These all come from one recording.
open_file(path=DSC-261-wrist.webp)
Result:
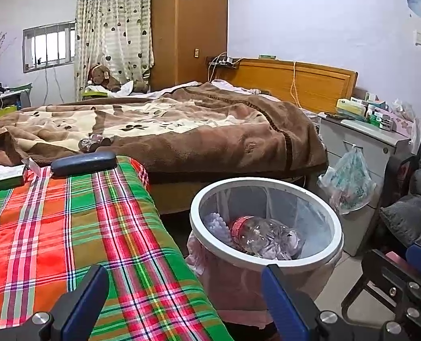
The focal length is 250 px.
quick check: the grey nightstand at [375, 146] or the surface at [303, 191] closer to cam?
The surface at [303, 191]

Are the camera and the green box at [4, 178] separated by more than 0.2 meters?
Yes

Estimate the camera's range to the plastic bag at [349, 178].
0.900 meters

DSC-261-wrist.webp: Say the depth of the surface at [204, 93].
1.768 meters

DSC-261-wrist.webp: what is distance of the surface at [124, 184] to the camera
0.422 meters

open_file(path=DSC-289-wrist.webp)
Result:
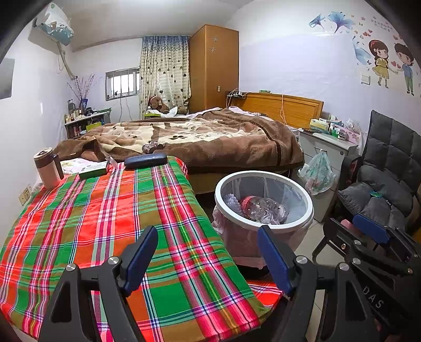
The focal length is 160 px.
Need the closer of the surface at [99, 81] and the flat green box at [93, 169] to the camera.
The flat green box at [93, 169]

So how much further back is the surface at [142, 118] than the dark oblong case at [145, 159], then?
1.880 meters

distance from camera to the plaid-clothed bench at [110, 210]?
0.299 meters

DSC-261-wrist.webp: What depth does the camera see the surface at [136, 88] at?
2.511 meters

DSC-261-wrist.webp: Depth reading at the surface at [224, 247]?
0.287 meters

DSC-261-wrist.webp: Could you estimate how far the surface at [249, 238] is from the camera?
0.386 meters

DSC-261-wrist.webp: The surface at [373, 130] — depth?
0.837 meters

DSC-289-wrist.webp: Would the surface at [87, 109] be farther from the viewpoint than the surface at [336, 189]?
Yes

